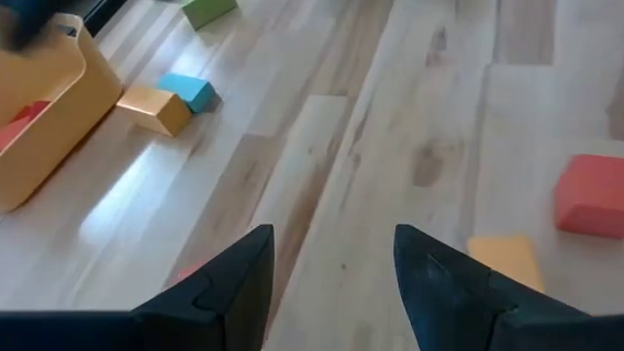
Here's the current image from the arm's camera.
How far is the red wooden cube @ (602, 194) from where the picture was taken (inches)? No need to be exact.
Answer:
Its depth is about 7 in.
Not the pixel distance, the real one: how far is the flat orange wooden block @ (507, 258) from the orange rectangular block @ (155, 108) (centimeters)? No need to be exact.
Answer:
Estimated: 29 cm.
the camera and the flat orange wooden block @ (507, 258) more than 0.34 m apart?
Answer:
No
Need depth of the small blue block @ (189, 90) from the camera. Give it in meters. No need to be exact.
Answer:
Somewhere near 0.33 m.
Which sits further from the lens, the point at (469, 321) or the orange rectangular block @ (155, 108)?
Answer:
The orange rectangular block @ (155, 108) is further.
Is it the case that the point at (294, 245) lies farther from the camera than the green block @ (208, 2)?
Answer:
No
